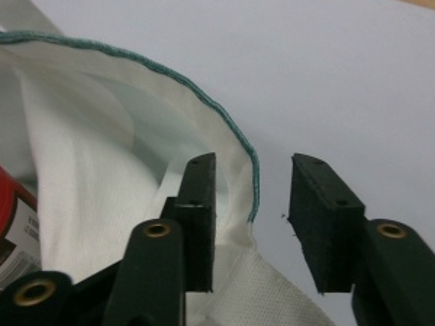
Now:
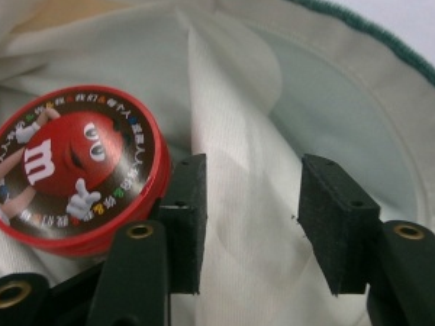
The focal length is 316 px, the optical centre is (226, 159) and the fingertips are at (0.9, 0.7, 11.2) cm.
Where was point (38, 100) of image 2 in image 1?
out of view
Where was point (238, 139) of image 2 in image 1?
[93, 169]
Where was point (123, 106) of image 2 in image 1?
out of view
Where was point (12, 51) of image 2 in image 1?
out of view
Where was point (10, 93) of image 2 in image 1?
out of view
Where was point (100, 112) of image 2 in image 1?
out of view
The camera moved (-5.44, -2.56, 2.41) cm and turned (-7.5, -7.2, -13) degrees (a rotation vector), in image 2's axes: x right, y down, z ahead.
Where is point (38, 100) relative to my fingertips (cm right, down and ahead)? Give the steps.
Same point in image 1: out of view, so can't triangulate
Depth ≈ 12.3 cm
Right of the camera = (x - centre x) · depth / focal length = (38 - 226) · 12.3 / 316 = -7.3 cm
Down from the camera = (y - centre y) · depth / focal length = (100 - 159) · 12.3 / 316 = -2.3 cm
Offset = (right, down, depth) - fingertips = (-7.3, -2.3, 12.3) - (0.9, 0.7, 11.2) = (-8.2, -3.0, 1.1) cm
Between the fingers? no
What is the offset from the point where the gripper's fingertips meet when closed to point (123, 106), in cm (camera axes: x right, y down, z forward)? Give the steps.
Same point in image 1: out of view, so can't triangulate
Depth ≈ 12.0 cm
Right of the camera = (x - centre x) · depth / focal length = (123 - 226) · 12.0 / 316 = -3.9 cm
Down from the camera = (y - centre y) · depth / focal length = (106 - 159) · 12.0 / 316 = -2.0 cm
Offset = (right, down, depth) - fingertips = (-3.9, -2.0, 12.0) - (0.9, 0.7, 11.2) = (-4.8, -2.7, 0.8) cm
Between the fingers? no
